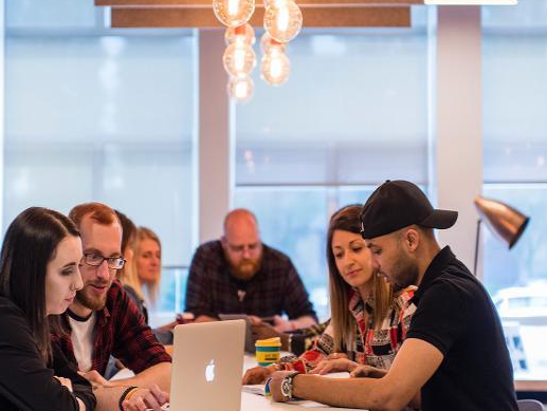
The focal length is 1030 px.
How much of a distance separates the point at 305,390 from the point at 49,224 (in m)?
0.87

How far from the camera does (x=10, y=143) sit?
9.36 meters

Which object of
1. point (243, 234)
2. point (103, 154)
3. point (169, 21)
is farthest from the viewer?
point (103, 154)

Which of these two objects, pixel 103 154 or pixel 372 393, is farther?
pixel 103 154

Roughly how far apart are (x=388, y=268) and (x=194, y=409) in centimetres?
74

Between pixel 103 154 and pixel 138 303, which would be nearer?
pixel 138 303

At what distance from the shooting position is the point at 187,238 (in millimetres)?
9393

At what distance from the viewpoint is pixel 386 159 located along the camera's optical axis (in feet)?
31.1

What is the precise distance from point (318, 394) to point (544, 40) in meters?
7.36

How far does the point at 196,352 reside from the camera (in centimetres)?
258

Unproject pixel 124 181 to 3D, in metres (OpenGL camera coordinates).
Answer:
(-1.38, 0.22, -9.45)

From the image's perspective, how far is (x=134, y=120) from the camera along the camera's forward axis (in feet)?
31.1

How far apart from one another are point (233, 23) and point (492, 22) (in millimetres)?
6328

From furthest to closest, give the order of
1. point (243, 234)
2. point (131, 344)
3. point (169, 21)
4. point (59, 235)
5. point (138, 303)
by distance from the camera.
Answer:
point (169, 21)
point (243, 234)
point (138, 303)
point (131, 344)
point (59, 235)

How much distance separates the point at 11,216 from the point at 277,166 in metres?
2.48

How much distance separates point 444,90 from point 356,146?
96 centimetres

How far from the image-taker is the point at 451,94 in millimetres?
9113

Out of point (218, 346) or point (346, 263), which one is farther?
point (346, 263)

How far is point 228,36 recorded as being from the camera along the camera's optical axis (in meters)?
5.26

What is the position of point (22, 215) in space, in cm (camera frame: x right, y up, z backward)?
(-64, -2, -262)

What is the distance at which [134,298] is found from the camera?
4.66 m

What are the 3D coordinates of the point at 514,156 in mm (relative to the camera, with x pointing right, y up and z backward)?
(2184, 442, -9397)

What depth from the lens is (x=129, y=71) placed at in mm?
9512
